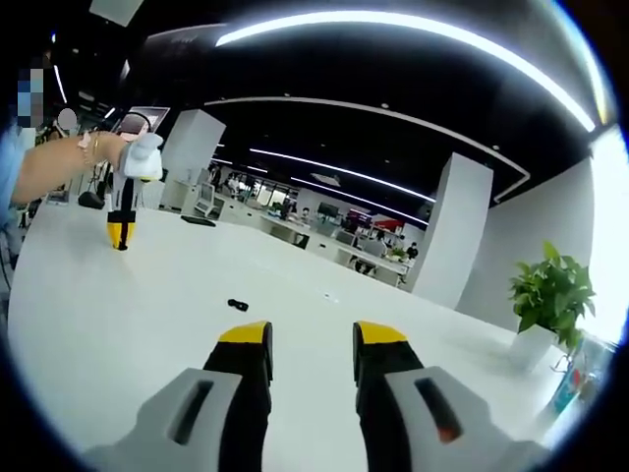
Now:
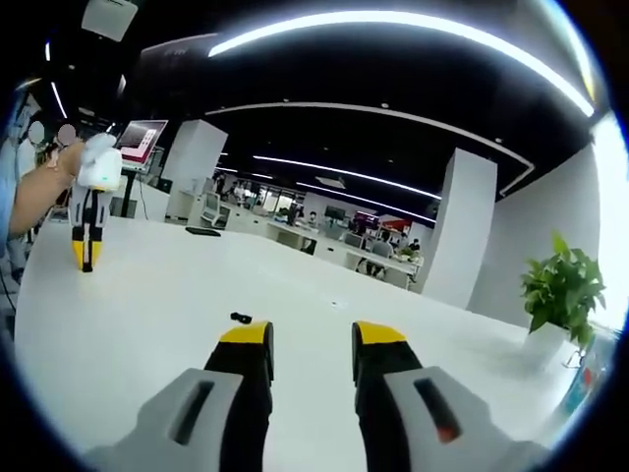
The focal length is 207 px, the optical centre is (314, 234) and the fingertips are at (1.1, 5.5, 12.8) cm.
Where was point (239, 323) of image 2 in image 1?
[236, 310]
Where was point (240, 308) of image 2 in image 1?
[236, 295]
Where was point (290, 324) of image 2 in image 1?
[287, 320]
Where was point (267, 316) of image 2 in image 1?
[264, 305]
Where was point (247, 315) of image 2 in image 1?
[243, 302]
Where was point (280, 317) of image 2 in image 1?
[277, 311]
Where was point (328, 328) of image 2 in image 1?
[325, 325]
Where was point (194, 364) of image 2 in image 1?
[191, 362]
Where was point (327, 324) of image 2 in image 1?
[324, 319]
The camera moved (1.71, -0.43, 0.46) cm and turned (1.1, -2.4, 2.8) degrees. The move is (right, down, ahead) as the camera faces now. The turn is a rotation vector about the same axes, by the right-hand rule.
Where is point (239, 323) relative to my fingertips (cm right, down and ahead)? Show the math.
In image 1: (236, 310)
Lens distortion: too large to triangulate
Depth ≈ 26.7 cm
Right of the camera ≈ -10.9 cm
Down from the camera ≈ 12.8 cm
From the fingertips = (right, down, depth) - fingertips = (-10.9, 12.8, 26.7) - (1.1, 5.5, 12.8) = (-12.0, 7.3, 13.9) cm
If I closed now, would that point be between the fingertips? no
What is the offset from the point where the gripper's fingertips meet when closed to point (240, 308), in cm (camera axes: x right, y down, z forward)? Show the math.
In image 1: (236, 295)
Lens distortion: small
Without the rotation = (236, 295) rotated by (-1.1, 2.4, -2.8) degrees = (248, 302)
Shift in x = 248 - 240 = 8 px, too small to triangulate
Depth ≈ 31.0 cm
Right of the camera ≈ -12.2 cm
Down from the camera ≈ 12.1 cm
From the fingertips = (right, down, depth) - fingertips = (-12.2, 12.1, 31.0) - (1.1, 5.5, 12.8) = (-13.3, 6.6, 18.2) cm
If I closed now, would that point be between the fingertips? no
